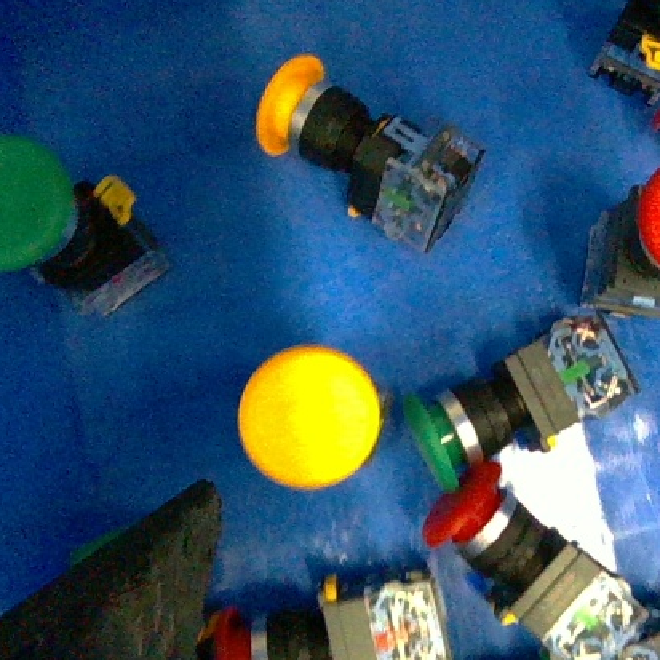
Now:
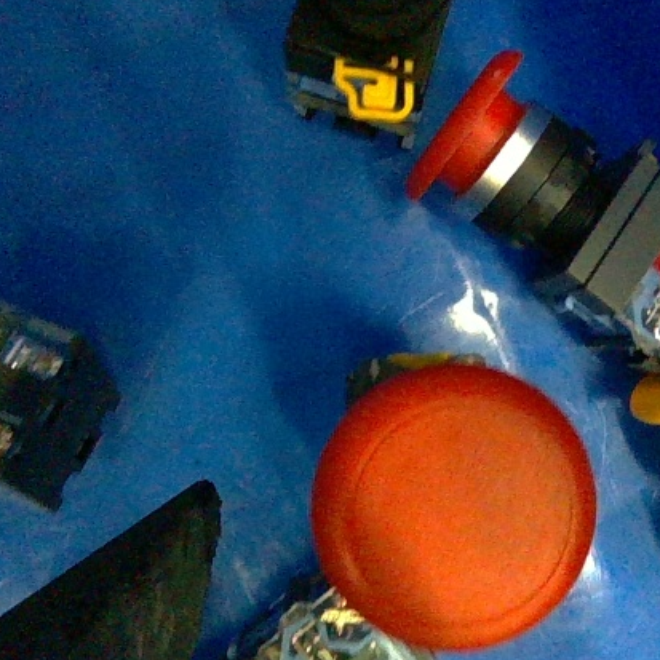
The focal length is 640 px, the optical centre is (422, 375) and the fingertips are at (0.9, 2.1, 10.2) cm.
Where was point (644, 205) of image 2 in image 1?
out of view
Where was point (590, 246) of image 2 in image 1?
out of view
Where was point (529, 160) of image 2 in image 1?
out of view
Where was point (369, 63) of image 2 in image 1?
out of view
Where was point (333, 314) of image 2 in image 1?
[586, 188]
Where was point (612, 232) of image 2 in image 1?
out of view
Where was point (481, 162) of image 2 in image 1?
out of view
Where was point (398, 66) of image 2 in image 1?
out of view
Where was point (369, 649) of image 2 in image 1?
[598, 357]
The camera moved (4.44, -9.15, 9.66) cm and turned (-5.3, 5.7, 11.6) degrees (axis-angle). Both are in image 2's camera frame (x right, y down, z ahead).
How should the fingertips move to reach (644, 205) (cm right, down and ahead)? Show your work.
Same point in image 1: out of view, so can't triangulate
Estimated depth ≈ 13.3 cm
Right of the camera = (x - centre x) · depth / focal length = (644 - 422) · 13.3 / 640 = 4.6 cm
Down from the camera = (y - centre y) · depth / focal length = (205 - 375) · 13.3 / 640 = -3.5 cm
From the fingertips = (right, down, depth) - fingertips = (4.6, -3.5, 13.3) - (0.9, 2.1, 10.2) = (3.7, -5.6, 3.1) cm
Is that point where the fingertips would close? no
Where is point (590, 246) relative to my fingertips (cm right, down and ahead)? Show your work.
Same point in image 1: out of view, so can't triangulate
Estimated depth ≈ 13.3 cm
Right of the camera = (x - centre x) · depth / focal length = (590 - 422) · 13.3 / 640 = 3.5 cm
Down from the camera = (y - centre y) · depth / focal length = (246 - 375) · 13.3 / 640 = -2.7 cm
From the fingertips = (right, down, depth) - fingertips = (3.5, -2.7, 13.3) - (0.9, 2.1, 10.2) = (2.6, -4.8, 3.1) cm
Is that point where the fingertips would close? no
